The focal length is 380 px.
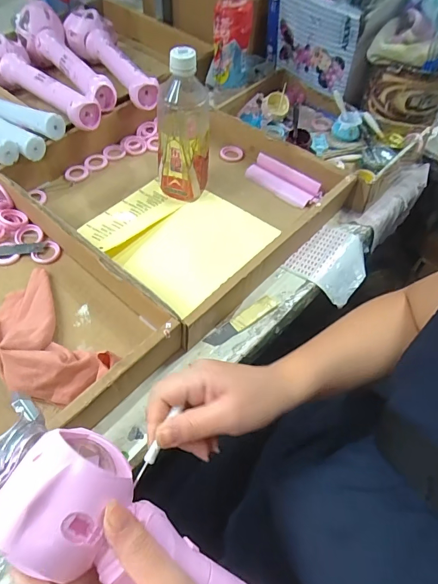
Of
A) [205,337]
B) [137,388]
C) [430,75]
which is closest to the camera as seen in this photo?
[137,388]

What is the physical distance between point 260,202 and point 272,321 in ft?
0.668

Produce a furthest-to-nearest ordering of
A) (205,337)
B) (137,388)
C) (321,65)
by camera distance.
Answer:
(321,65), (205,337), (137,388)

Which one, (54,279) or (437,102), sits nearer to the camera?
(54,279)

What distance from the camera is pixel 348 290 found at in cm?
53.8

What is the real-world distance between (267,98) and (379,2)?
0.636 feet

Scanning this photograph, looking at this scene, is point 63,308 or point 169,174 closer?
point 63,308

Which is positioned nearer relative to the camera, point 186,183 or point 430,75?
point 186,183

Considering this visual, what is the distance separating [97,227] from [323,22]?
0.482 metres

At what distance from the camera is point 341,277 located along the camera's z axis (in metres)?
0.533

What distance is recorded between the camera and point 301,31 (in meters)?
0.670

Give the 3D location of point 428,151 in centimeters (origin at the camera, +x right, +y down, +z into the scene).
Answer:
(35.4, -23.8, 70.9)

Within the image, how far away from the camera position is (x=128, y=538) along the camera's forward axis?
208 mm

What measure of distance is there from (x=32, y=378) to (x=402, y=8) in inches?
30.10

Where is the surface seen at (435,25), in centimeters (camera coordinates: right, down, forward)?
(30.7, -38.0, 60.7)

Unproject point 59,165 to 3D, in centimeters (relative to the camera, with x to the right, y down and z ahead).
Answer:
(-24.9, -19.3, 58.7)

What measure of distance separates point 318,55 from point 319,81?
0.044 m

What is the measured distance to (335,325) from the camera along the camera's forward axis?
0.393 meters

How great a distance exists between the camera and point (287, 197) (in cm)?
60.1

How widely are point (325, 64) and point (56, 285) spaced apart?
57.3 cm

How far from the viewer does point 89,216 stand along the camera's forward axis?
21.40 inches

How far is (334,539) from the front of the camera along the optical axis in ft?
0.812

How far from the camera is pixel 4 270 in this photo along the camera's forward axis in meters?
0.478
